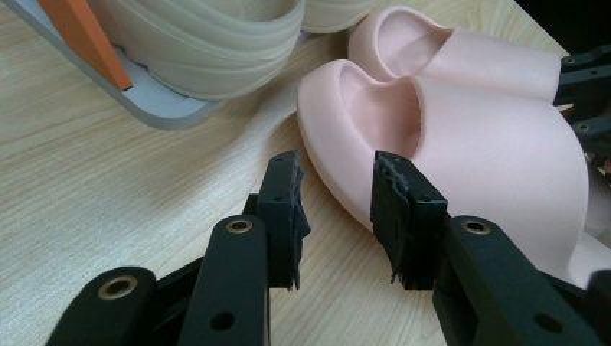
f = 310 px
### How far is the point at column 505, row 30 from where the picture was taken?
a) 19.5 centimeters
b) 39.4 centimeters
b)

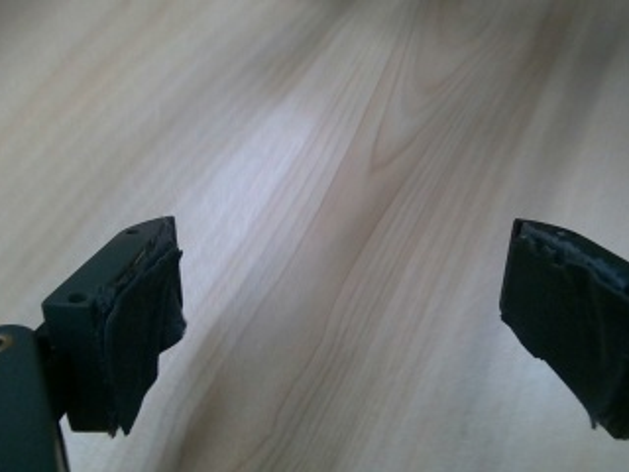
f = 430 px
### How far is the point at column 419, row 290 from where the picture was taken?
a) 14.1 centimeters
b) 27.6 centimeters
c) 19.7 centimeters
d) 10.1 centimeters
a)

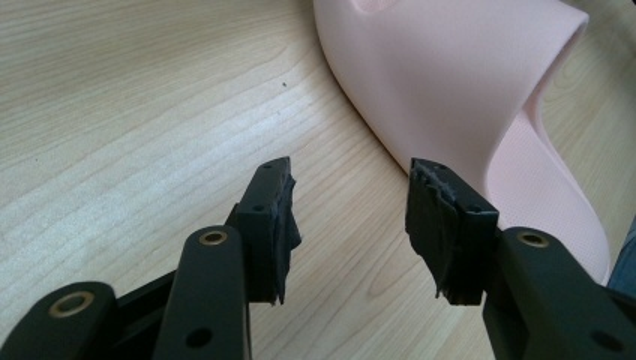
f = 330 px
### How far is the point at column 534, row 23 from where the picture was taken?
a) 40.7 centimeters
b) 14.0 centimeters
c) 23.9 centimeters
b)

